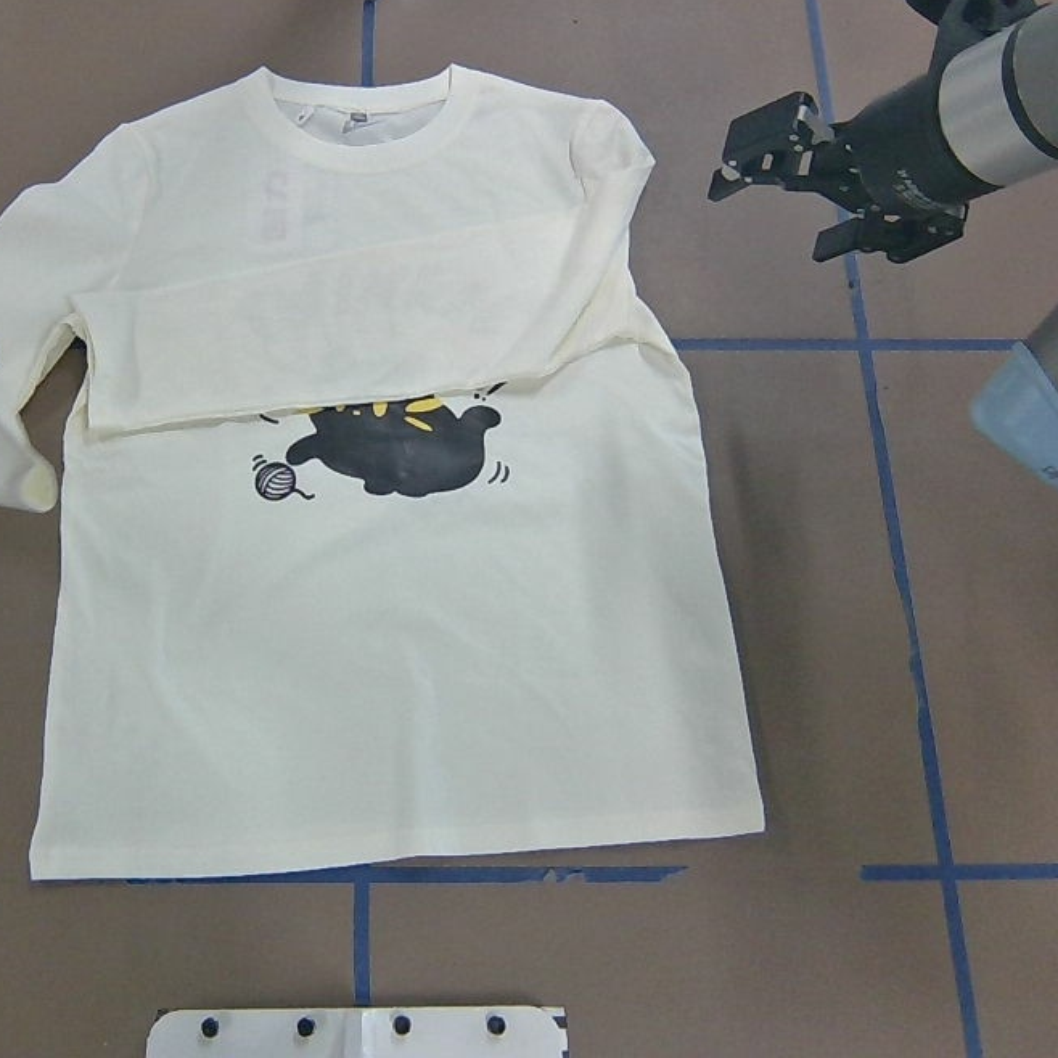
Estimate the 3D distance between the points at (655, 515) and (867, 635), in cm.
17.4
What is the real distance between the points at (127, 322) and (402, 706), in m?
0.373
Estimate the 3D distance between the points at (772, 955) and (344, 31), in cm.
82.3
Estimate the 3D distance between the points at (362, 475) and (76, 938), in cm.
37.5
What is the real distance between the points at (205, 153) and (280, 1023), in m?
0.676
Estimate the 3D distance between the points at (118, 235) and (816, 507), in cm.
59.3
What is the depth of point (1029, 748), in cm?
79.3
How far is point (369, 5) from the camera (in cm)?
102.0
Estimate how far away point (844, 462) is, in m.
0.864
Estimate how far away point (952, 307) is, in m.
0.919
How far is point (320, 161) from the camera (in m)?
0.952
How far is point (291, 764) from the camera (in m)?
0.780
